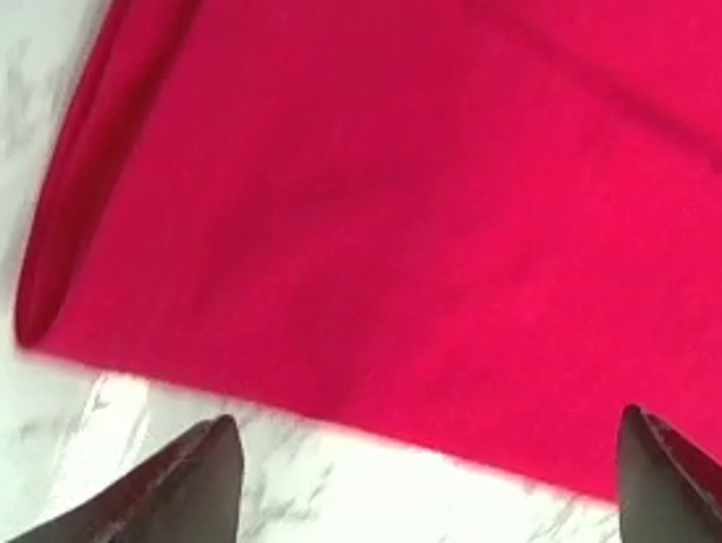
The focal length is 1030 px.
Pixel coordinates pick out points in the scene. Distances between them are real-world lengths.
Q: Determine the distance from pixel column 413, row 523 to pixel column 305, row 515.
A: 0.034 metres.
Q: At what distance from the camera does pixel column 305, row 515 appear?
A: 0.271 metres.
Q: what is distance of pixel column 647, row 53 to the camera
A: 0.265 metres.
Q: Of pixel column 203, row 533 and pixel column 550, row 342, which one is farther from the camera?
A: Pixel column 550, row 342.
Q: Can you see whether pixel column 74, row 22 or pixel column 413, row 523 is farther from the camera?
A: Pixel column 413, row 523.
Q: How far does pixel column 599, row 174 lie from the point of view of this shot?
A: 0.270 metres.
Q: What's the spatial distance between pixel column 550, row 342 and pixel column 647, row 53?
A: 0.081 metres.
